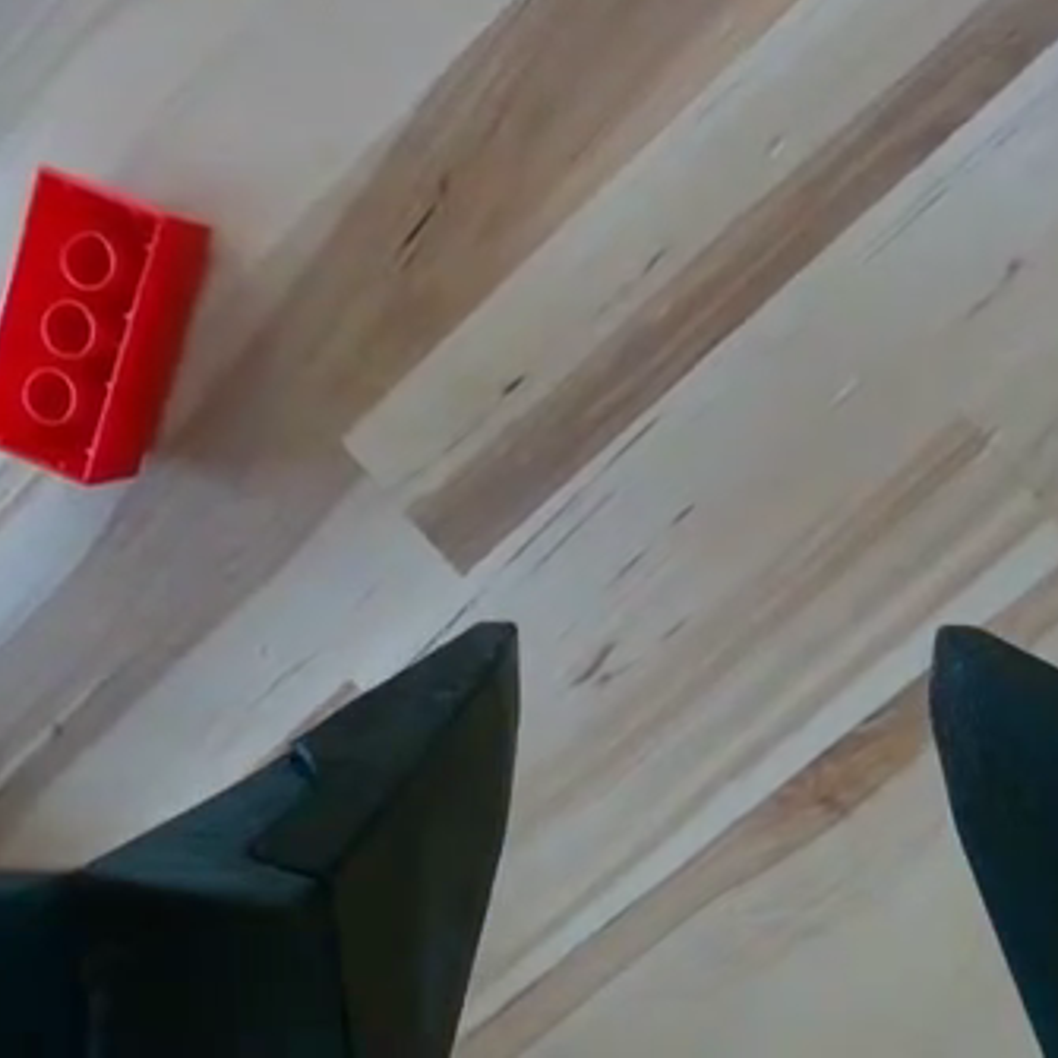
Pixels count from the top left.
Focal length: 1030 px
For this image, determine the depth of the red block located at (108, 270). I need it in mm.
=> approximately 231 millimetres
The length of the red block located at (108, 270) is what? I need it in mm.
=> approximately 64 millimetres
